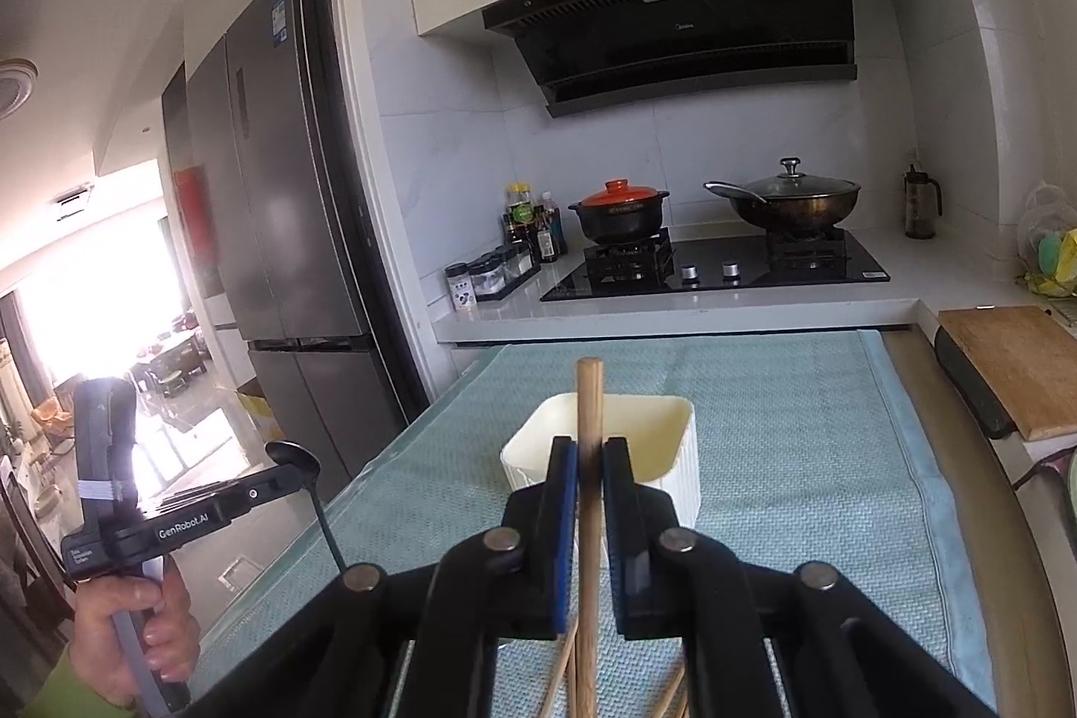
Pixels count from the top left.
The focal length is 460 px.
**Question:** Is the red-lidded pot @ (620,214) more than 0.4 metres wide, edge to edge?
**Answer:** No.

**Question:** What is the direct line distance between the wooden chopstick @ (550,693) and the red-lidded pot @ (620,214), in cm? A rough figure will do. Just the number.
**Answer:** 95

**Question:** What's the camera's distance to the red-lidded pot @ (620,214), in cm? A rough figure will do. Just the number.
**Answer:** 104

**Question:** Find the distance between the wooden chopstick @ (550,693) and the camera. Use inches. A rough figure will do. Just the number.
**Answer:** 11

